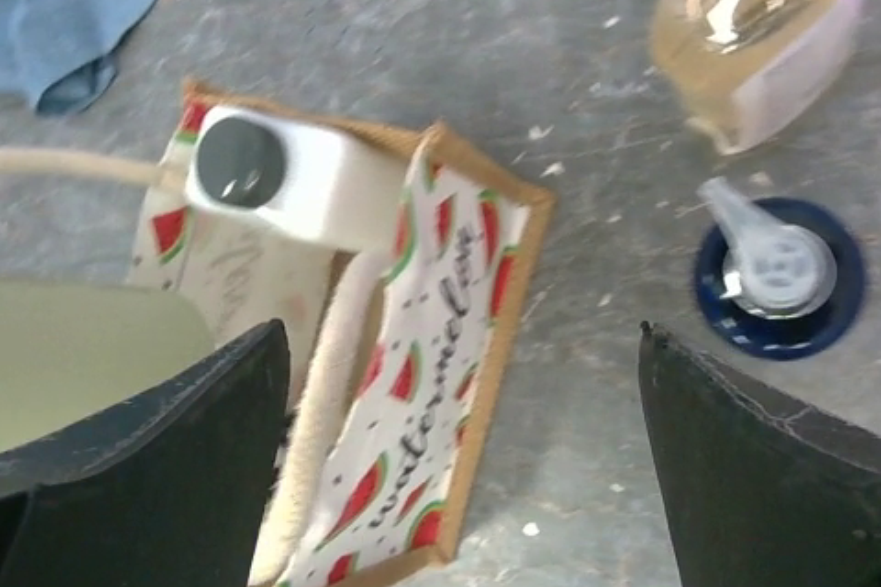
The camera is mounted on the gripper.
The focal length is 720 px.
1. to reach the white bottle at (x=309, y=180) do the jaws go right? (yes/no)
no
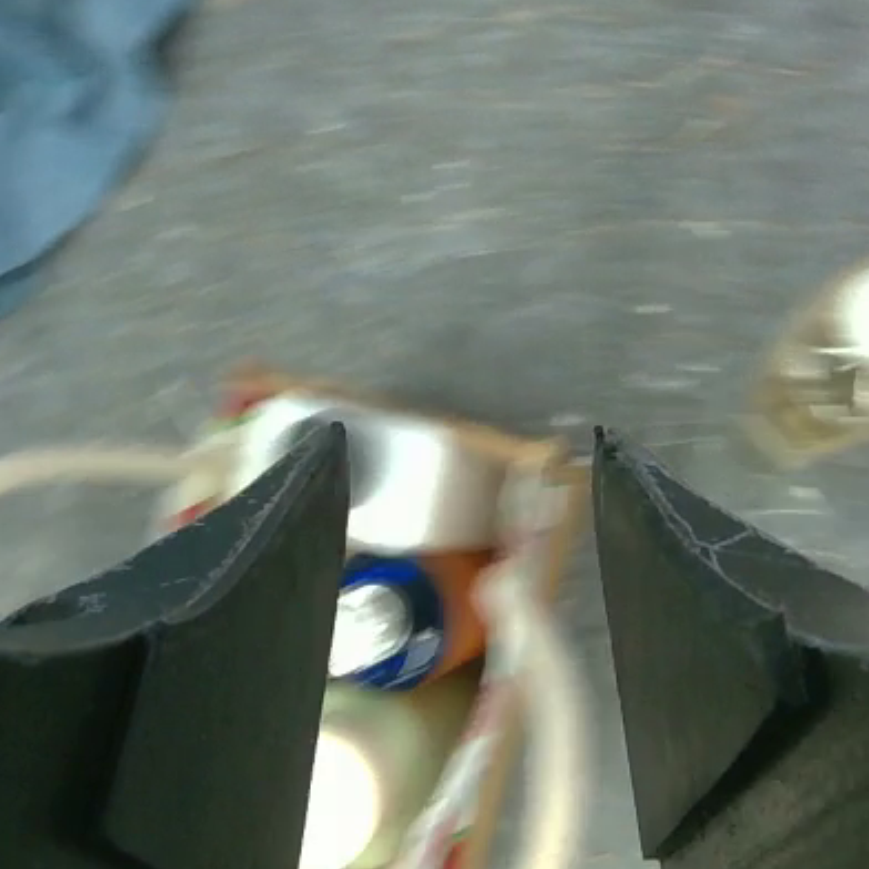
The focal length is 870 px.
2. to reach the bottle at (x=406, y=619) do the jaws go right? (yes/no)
no
